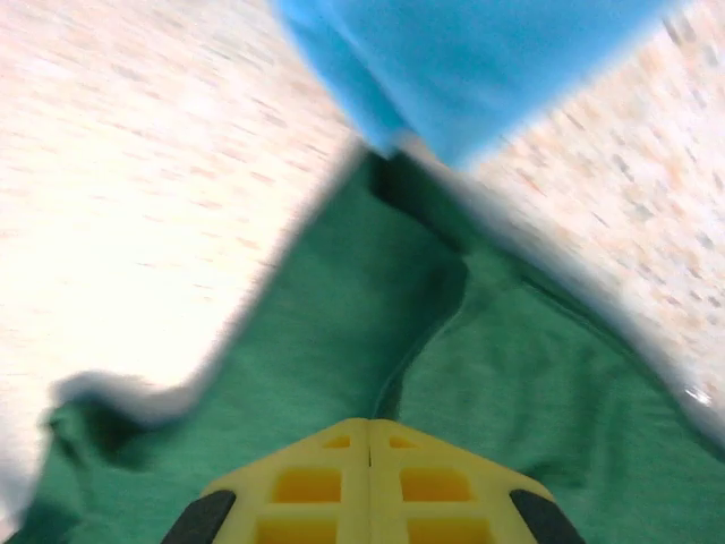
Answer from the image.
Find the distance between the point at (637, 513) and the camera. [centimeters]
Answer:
15.7
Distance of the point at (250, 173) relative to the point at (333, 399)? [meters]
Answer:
0.101
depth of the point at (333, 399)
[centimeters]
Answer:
19.3
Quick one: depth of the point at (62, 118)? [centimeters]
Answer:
20.2
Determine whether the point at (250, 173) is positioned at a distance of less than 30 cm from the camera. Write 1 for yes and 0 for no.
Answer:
1
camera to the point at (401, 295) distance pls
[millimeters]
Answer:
161
